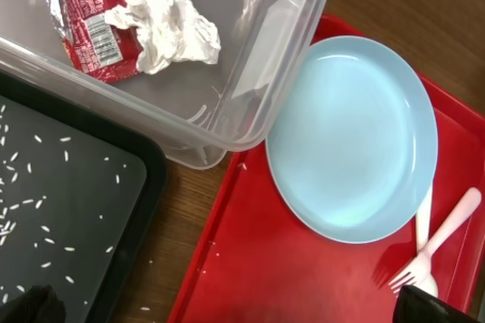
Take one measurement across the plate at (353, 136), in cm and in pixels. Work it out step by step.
Actual size ≈ 18.2 cm
Edge pixels: (315, 230), (398, 55)
Apparent size = sqrt((398 - 315)^2 + (230 - 55)^2) = 194 px
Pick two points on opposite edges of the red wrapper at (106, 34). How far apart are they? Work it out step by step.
Actual size ≈ 4.3 cm
Edge pixels: (71, 34), (135, 34)
Apparent size = 135 - 71 = 64 px
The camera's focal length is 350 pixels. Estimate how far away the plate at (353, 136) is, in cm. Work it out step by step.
Distance from the camera = focal length * actual size / apparent size = 350 * 18.2 / 194 = 32.8 cm
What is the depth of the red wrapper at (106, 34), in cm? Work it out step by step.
Distance from the camera = focal length * actual size / apparent size = 350 * 4.3 / 64 = 23.5 cm
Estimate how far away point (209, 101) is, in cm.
28.0
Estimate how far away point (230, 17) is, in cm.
28.6
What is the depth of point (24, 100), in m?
0.234
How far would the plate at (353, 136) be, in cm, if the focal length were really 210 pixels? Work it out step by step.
Distance from the camera = focal length * actual size / apparent size = 210 * 18.2 / 194 = 19.7 cm
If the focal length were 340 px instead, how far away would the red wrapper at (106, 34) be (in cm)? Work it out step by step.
Distance from the camera = focal length * actual size / apparent size = 340 * 4.3 / 64 = 22.8 cm
